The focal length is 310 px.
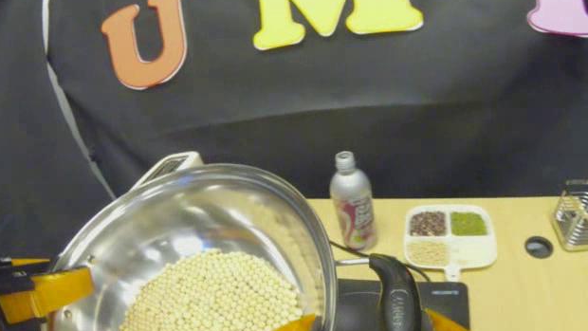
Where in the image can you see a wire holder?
(581, 214)

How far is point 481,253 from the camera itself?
39.5 cm

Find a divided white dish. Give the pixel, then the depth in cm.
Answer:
(449, 235), 45.5 cm

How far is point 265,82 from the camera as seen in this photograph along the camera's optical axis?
0.693 metres

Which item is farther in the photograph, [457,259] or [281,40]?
[281,40]

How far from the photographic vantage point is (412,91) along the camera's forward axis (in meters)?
0.587

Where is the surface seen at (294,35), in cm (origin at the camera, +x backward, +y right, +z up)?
(-62.1, -1.3, 32.4)

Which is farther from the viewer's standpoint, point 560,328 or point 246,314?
point 560,328

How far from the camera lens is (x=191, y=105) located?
76.9 centimetres

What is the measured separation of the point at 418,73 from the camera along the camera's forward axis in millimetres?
564

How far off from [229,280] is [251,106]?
22.65 inches

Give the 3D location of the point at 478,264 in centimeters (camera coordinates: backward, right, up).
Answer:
(-37.9, 27.6, -16.8)

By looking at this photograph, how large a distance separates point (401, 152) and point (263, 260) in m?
0.528

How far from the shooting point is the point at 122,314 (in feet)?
0.744

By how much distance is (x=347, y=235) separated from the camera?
1.622ft

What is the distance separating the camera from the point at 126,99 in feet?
2.473

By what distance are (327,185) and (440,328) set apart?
0.675m

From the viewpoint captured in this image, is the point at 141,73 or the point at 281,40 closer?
the point at 281,40

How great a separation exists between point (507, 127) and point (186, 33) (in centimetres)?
79.1

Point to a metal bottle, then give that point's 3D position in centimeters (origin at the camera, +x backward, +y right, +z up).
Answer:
(354, 200), at (-44.7, 8.9, -5.9)
